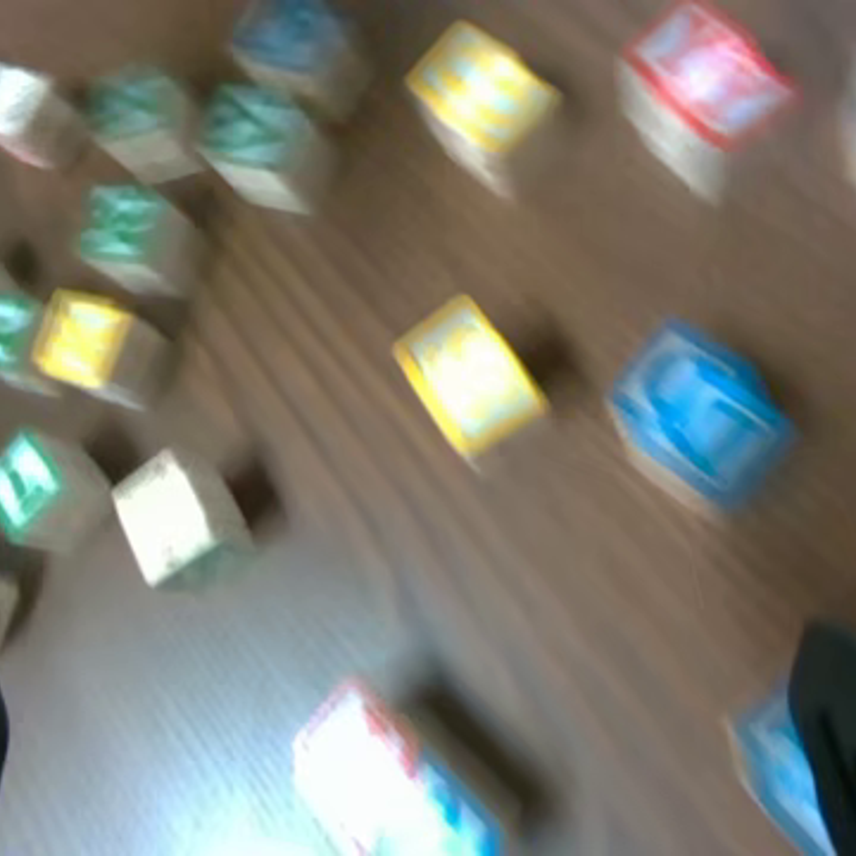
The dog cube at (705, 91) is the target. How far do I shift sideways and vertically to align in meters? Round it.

About 0.10 metres right and 0.07 metres up.

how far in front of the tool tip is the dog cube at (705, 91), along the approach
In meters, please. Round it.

Around 0.18 metres forward.

